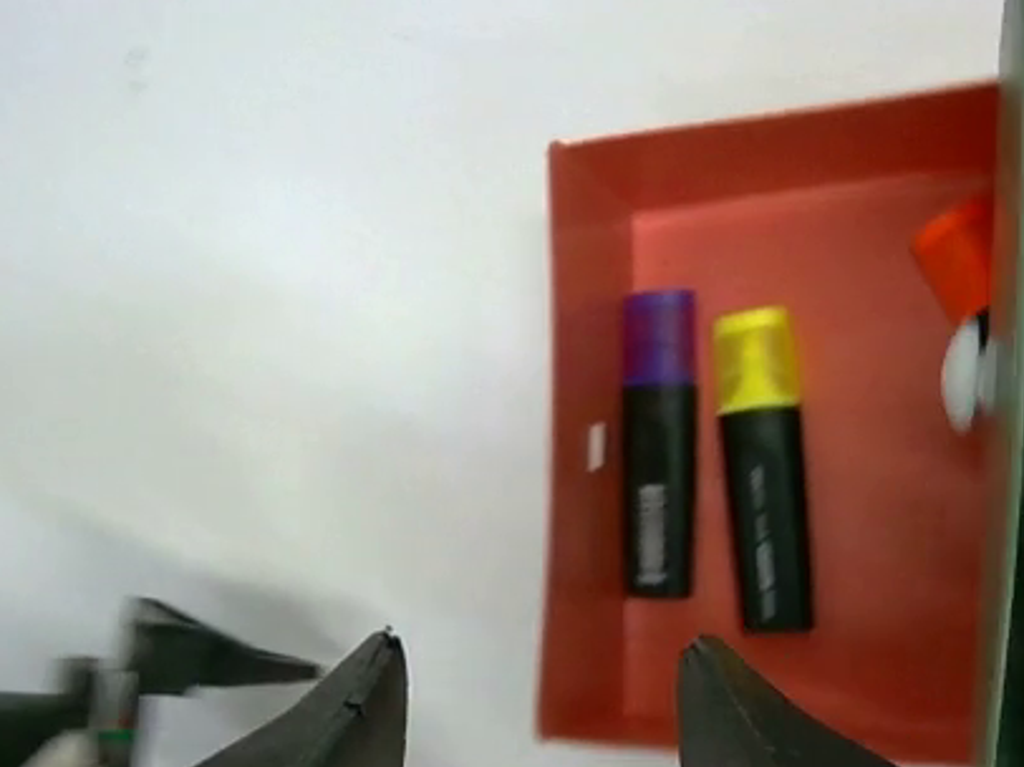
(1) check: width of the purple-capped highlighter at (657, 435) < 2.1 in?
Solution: Yes.
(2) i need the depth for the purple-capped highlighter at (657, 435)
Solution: 33.3 cm.
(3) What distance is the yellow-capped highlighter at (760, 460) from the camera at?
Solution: 31.8 cm.
